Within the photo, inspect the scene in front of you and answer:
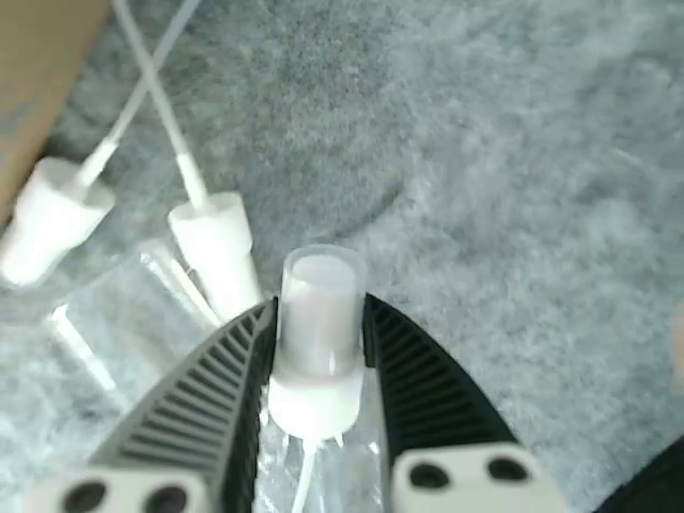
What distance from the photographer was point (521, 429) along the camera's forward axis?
20.6 centimetres

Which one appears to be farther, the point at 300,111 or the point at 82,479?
the point at 300,111

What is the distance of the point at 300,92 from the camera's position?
0.152 metres

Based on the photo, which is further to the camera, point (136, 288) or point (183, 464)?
point (136, 288)

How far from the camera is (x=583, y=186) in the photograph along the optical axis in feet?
0.534

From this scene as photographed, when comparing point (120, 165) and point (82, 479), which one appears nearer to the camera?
point (82, 479)

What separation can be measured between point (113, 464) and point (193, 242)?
84mm

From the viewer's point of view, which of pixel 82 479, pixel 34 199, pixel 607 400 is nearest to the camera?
pixel 82 479

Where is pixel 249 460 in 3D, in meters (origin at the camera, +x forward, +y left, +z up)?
(0.091, 0.017, -0.038)

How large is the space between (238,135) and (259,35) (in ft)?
0.100

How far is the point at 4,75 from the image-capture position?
108 mm

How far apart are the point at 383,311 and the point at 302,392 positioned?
0.094ft

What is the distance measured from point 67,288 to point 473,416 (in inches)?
6.35

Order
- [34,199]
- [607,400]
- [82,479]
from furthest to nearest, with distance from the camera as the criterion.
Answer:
[607,400]
[34,199]
[82,479]

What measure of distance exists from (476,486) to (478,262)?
11.1 centimetres

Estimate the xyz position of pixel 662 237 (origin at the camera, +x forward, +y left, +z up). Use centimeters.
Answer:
(17.0, -11.3, 0.8)

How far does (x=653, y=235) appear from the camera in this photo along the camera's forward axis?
17.0 cm

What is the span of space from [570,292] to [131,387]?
17.8 centimetres

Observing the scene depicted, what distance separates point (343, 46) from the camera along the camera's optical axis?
0.480 feet

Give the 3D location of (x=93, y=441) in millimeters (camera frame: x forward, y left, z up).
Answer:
(212, 109, -80)

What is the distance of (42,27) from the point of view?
0.109 meters

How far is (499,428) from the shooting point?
0.282 feet

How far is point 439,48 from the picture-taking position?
146mm
